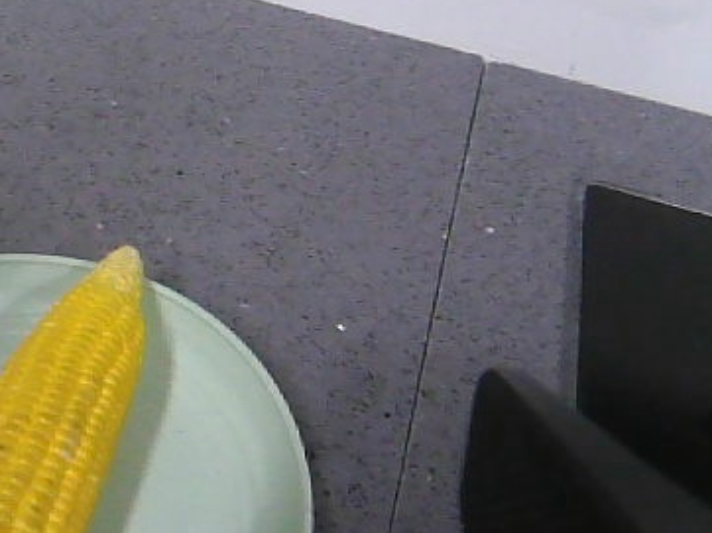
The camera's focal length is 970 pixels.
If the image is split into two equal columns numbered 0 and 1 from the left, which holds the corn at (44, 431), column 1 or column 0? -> Column 0.
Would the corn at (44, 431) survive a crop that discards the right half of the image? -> Yes.
